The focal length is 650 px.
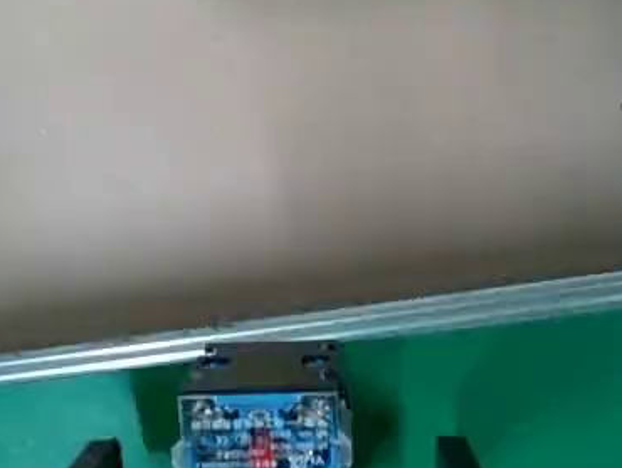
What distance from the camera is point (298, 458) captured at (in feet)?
0.444

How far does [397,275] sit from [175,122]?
0.309 ft

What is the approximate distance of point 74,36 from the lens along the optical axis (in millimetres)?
225

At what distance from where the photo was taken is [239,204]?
229mm

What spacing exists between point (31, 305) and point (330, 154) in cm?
12.2

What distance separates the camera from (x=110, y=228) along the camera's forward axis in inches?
9.16

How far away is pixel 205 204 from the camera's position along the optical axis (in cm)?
23.0

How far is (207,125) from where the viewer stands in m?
0.226

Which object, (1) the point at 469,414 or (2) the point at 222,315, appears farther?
(2) the point at 222,315

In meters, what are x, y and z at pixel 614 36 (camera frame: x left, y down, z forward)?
(-0.102, -0.067, 0.215)

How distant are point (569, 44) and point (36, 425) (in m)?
0.201

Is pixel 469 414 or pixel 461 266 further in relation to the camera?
pixel 461 266

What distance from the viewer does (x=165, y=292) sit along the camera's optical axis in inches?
9.22

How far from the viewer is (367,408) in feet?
0.537

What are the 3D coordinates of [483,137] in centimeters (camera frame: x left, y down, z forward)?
(-5.9, -3.3, 22.2)

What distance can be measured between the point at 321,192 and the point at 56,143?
0.095 metres

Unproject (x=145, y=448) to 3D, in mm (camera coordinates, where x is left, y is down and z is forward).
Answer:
(43, 56, 171)

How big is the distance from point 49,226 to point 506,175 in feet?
0.533

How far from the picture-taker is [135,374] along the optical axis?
16.9 cm

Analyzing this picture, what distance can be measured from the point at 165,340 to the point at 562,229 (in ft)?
0.456

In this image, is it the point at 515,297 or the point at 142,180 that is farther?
the point at 142,180
